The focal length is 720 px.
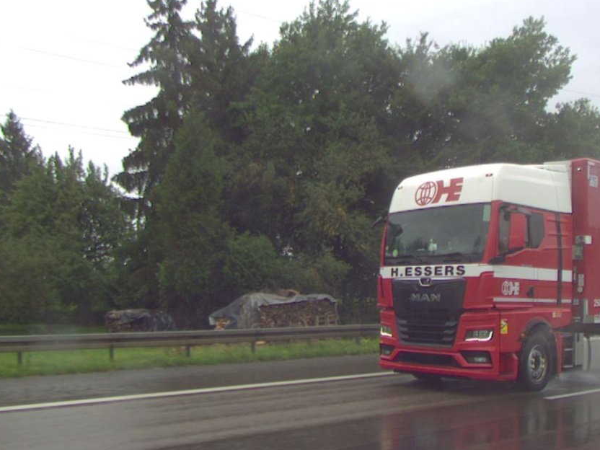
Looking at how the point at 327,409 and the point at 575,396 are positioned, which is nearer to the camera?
the point at 327,409

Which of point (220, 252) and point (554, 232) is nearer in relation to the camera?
point (554, 232)

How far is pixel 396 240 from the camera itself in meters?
13.2

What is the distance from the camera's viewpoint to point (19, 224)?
156ft

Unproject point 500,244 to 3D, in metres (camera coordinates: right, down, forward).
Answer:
(3.19, 0.32, 11.56)

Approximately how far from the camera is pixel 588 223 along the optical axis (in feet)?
43.9

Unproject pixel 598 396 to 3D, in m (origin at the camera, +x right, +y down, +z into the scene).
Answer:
(4.59, 2.53, 10.95)

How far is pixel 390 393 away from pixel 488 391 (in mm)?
1688

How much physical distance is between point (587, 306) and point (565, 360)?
1.32 m

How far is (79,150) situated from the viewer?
176 ft

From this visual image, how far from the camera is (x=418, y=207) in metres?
13.0

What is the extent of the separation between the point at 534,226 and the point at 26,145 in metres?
69.6

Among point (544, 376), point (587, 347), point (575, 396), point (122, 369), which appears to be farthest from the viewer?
point (122, 369)

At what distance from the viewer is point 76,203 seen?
4773 centimetres

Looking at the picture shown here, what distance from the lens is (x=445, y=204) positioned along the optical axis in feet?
41.2

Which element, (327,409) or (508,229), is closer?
(327,409)

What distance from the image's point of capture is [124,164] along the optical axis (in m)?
37.5

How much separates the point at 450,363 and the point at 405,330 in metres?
1.08

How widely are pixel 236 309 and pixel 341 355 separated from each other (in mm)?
9499

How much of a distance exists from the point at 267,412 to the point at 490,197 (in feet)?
17.3

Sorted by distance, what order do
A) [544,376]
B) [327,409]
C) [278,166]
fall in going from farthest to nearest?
[278,166] > [544,376] > [327,409]

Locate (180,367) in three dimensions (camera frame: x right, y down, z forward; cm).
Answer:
(-259, 297, 1527)

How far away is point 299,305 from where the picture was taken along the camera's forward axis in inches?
1069
